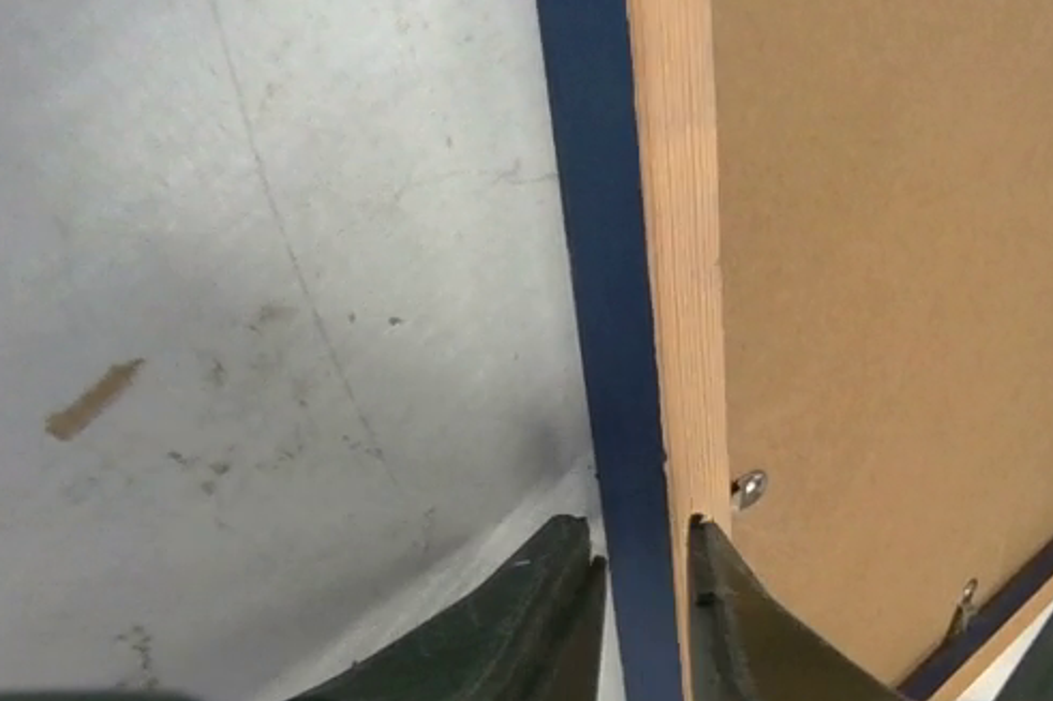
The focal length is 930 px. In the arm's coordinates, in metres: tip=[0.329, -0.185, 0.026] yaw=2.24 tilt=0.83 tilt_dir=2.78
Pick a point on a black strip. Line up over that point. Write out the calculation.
Black strip: pixel (607, 125)
Spot straight below the gripper: (556, 485)
Gap right in the image ~ 0.005 m
Gap up in the image ~ 0.062 m
Image right, in the arm's axes = (cos(yaw), sin(yaw)) = (cos(2.24), sin(2.24)) = (-0.620, 0.784)
Image up, in the arm's axes = (-sin(yaw), cos(yaw)) = (-0.784, -0.620)
Move = gap right * image right + gap up * image up = 0.005 * (-0.620, 0.784) + 0.062 * (-0.784, -0.620) = (-0.052, -0.035) m
Target = tip + move = (0.329, -0.185) + (-0.052, -0.035) = (0.277, -0.220) m
Length of the move = sqrt((-0.052)**2 + (-0.035)**2) = 0.063 m
Lined up before the move (within 0.02 m)? 0.063 >= 0.02, so no
